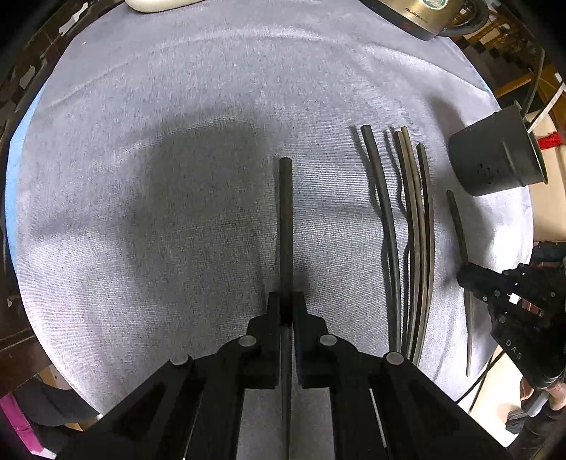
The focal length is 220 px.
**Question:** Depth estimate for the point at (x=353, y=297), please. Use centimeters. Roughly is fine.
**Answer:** The depth is 12 cm.

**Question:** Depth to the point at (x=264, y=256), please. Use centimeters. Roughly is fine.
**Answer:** About 11 cm from the camera.

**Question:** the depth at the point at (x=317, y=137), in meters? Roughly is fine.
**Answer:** Somewhere near 0.12 m.

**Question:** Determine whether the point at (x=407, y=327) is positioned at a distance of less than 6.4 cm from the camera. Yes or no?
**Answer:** no

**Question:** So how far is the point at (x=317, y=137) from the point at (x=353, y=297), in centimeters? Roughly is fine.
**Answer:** About 10 cm apart.

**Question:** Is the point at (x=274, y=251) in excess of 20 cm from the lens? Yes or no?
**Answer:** no

